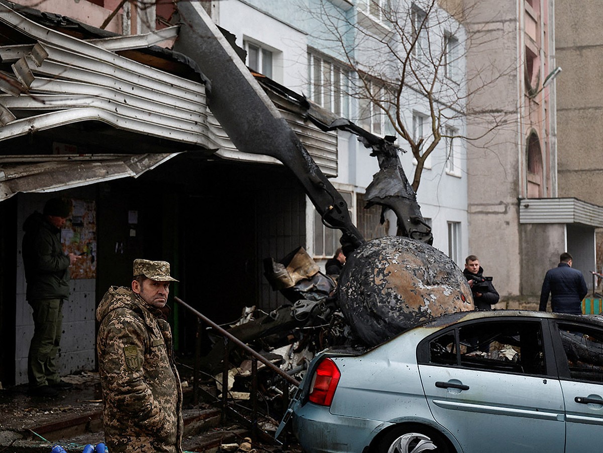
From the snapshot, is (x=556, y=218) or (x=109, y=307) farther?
(x=556, y=218)

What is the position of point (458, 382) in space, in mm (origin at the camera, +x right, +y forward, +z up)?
(1146, 5539, -1142)

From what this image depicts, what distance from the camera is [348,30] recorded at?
15484 millimetres

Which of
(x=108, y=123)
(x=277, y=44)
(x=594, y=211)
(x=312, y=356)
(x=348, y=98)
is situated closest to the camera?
(x=108, y=123)

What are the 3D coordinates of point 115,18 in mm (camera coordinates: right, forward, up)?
(-2348, 9570, 2628)

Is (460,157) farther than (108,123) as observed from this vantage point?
Yes

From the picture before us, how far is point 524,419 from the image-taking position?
541 cm

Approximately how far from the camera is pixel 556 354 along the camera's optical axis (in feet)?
18.4

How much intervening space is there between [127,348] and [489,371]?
283 cm

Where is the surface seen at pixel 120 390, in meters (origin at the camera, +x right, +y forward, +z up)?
(-0.95, 3.95, -0.86)

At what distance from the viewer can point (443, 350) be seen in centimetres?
574

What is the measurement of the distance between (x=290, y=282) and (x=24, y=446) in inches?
179

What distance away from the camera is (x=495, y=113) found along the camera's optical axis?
23.6 metres

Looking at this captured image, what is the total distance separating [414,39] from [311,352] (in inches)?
315

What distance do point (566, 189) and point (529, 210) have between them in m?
10.3

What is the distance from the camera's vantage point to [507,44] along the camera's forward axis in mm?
23875

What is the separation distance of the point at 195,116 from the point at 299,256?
108 inches

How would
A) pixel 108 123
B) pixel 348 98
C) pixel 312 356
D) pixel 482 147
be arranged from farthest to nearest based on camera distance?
pixel 482 147 → pixel 348 98 → pixel 312 356 → pixel 108 123

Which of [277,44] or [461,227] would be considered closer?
[277,44]

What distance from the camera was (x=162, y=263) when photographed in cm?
433

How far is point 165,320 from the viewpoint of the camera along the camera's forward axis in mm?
4555

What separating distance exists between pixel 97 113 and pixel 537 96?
898 inches

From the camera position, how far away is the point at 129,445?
13.4 feet
